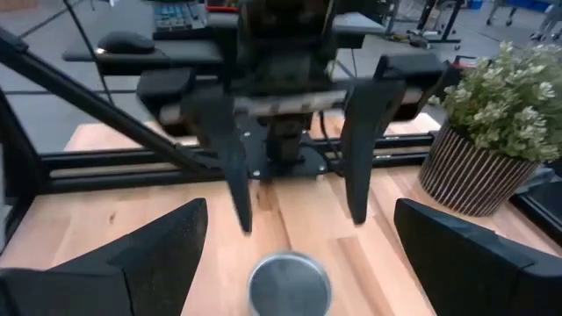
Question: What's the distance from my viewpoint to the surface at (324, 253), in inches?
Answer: 14.2

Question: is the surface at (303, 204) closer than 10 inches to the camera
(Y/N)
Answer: N

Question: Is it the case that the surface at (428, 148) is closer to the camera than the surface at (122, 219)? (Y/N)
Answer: N

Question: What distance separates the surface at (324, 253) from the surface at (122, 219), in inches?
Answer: 10.6

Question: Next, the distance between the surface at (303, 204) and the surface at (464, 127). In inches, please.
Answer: 9.8

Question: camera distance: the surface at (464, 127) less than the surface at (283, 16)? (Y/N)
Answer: N

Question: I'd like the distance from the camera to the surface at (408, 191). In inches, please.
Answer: 18.3

